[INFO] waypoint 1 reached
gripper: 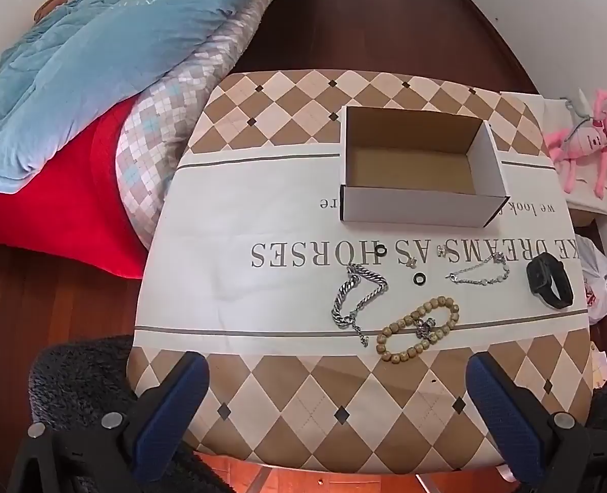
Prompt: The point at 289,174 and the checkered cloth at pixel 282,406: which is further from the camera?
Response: the point at 289,174

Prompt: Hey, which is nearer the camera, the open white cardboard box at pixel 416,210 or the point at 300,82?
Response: the open white cardboard box at pixel 416,210

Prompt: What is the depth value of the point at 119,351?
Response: 31.2 centimeters

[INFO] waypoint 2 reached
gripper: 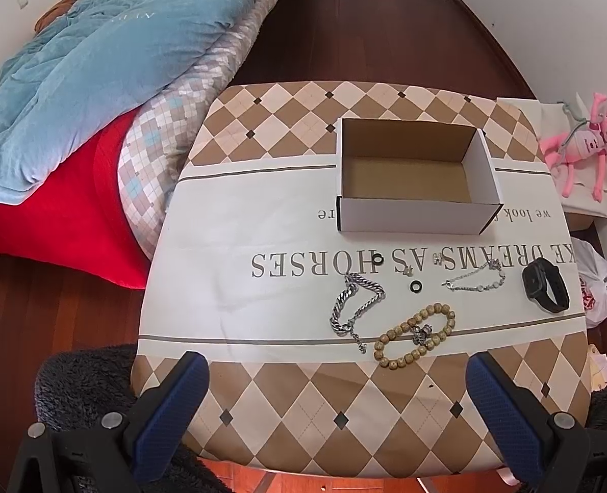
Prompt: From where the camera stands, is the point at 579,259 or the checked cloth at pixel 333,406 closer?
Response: the checked cloth at pixel 333,406

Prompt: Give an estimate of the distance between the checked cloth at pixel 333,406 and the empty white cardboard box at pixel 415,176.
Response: 29.8 centimeters

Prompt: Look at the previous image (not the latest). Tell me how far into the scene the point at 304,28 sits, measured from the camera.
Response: 134.2 centimeters

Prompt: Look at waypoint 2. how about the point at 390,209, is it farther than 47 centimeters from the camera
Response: no

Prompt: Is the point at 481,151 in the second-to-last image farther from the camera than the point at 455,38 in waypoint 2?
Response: no

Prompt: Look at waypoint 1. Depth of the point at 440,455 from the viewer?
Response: 24.1 centimeters

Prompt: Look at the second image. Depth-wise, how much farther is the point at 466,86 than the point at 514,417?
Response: 106.3 centimeters

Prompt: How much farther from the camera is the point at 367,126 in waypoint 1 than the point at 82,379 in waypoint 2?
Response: 10.3 centimeters

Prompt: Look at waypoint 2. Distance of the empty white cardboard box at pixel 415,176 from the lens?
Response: 38.7 centimeters

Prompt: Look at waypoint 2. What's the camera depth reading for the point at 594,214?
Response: 60.3 centimeters

